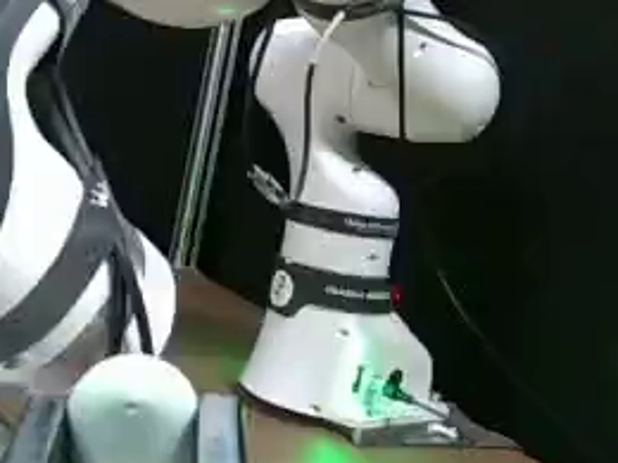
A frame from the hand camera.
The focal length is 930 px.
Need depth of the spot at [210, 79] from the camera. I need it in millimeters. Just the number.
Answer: 1475
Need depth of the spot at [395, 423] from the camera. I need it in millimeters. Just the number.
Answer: 873
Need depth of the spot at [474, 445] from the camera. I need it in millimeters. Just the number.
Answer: 925
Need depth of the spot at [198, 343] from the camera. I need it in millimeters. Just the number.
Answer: 1078
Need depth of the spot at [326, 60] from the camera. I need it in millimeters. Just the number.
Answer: 833
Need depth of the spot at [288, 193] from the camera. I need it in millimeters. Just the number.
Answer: 892
